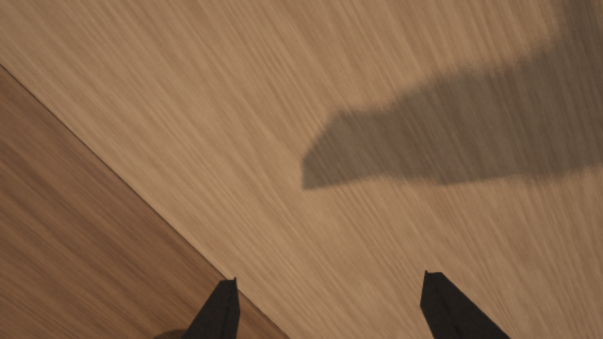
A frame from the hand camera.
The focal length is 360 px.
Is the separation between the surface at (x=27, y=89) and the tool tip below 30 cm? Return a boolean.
true
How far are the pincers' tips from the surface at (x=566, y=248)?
16.4 cm
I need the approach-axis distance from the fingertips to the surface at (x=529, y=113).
7.1 cm
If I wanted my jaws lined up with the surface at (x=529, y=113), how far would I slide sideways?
right 10.0 cm
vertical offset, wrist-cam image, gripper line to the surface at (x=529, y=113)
up 4.0 cm
